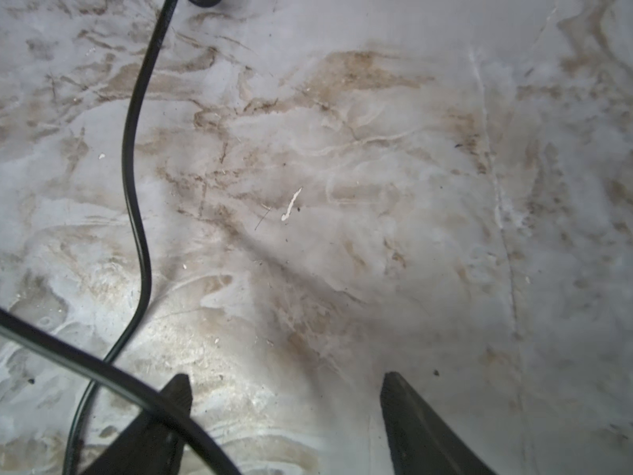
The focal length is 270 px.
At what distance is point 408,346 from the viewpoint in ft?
0.45

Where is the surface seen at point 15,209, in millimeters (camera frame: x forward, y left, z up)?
(134, 173, 15)

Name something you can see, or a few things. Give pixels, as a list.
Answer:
- cord [128,164]

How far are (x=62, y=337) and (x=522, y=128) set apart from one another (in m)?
0.26

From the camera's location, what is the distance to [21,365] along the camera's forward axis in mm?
130

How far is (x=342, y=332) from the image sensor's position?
0.14 m

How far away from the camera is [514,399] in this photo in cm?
13.8

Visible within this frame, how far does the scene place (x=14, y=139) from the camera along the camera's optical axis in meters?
0.14

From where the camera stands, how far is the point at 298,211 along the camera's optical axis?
0.14 meters

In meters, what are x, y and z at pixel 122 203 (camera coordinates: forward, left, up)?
(0.136, 0.107, 0.018)

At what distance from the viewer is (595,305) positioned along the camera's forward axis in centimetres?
14.1

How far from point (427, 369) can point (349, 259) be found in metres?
0.06

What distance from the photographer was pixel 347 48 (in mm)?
144

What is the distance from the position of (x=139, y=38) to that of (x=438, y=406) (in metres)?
0.24

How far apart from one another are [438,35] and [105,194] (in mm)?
196
